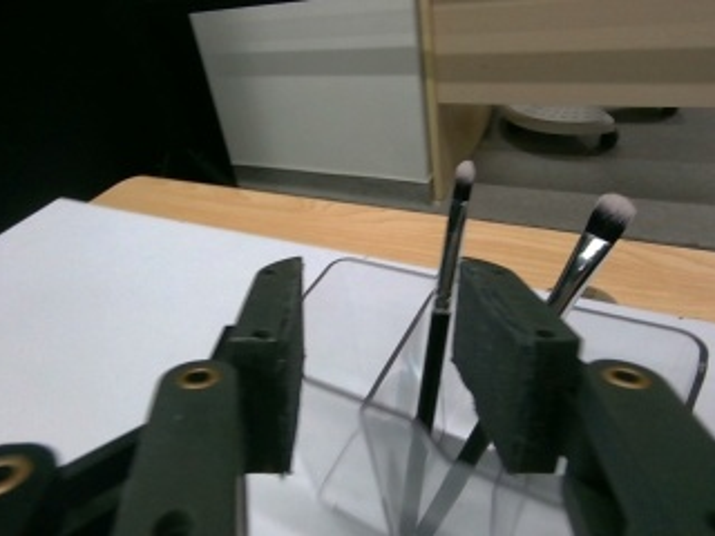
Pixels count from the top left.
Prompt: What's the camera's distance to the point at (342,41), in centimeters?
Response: About 137.2 centimeters.

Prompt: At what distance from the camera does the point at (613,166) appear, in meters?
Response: About 1.600 meters.

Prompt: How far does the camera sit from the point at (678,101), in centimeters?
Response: About 114.1 centimeters.

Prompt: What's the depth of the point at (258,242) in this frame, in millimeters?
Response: About 406 millimeters.

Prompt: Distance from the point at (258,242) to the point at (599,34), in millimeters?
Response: About 1086 millimeters.

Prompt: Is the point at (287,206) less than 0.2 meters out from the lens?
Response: No.

